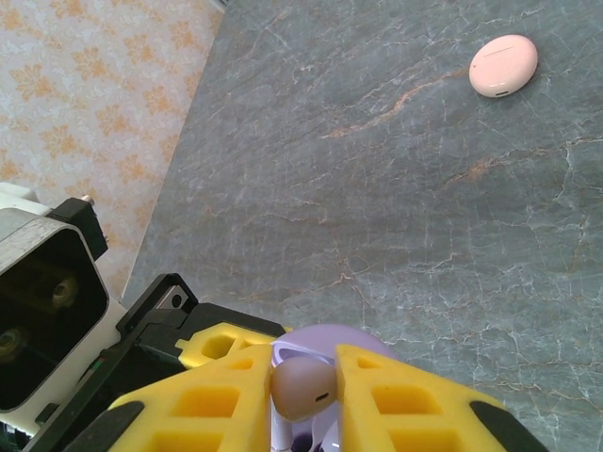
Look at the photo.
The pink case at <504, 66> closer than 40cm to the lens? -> yep
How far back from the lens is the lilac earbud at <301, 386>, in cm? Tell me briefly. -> It's about 8.7cm away.
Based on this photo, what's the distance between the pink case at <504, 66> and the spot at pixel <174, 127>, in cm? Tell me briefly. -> 63.0cm or so.
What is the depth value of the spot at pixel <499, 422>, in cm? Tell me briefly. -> Around 5.7cm.
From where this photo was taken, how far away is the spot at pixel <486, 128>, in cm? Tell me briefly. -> The spot at pixel <486, 128> sits about 30.4cm away.
